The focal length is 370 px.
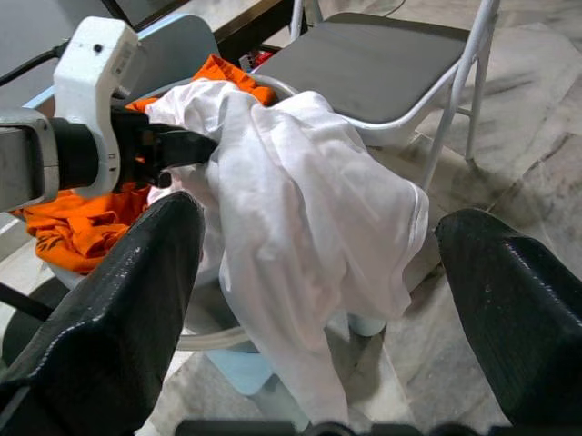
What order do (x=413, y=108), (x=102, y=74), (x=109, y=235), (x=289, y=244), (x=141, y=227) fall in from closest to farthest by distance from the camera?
(x=141, y=227), (x=102, y=74), (x=289, y=244), (x=109, y=235), (x=413, y=108)

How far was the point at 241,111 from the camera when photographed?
1.040 ft

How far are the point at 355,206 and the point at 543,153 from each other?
3.071 ft

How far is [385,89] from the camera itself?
0.67 metres

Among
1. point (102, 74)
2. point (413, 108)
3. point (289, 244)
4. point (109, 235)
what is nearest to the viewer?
point (102, 74)

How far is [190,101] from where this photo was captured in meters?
0.36

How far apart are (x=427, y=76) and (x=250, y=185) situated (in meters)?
0.52

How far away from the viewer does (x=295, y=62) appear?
801 millimetres

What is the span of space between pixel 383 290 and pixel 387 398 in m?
0.50

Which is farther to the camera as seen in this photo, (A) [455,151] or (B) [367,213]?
(A) [455,151]

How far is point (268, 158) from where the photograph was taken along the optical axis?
29.4 centimetres

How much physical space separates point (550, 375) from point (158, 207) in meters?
0.08

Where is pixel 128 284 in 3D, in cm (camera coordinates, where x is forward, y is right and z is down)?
(6.3, -2.8, 1.2)

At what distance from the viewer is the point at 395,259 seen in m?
0.36

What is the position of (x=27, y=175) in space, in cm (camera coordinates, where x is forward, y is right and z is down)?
(20.8, -15.1, -2.4)

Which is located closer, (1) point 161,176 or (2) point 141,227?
(2) point 141,227

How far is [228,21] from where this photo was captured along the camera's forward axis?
0.94m

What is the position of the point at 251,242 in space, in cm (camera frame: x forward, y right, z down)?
(29.2, -3.2, 2.1)

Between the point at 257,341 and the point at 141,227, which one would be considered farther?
the point at 257,341

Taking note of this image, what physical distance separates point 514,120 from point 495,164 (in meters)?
0.19

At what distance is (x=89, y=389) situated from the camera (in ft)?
0.19

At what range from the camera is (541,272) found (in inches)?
2.60

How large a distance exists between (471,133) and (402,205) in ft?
2.37
